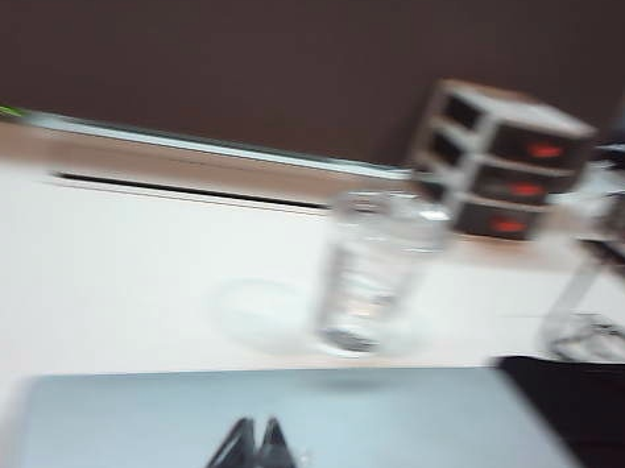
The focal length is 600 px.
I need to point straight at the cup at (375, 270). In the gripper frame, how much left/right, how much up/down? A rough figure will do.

Right by 5 cm, down by 16 cm

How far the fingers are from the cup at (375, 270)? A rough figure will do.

Roughly 32 cm

